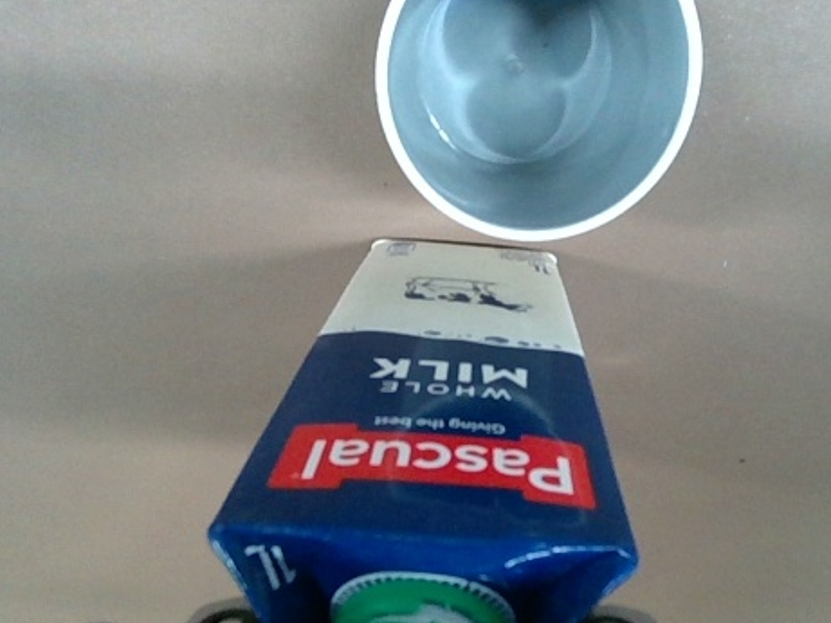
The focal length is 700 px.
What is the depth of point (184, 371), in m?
0.311
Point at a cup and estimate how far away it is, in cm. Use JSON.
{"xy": [538, 51], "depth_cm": 26.0}
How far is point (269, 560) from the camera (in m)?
0.111
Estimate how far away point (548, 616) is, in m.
0.117
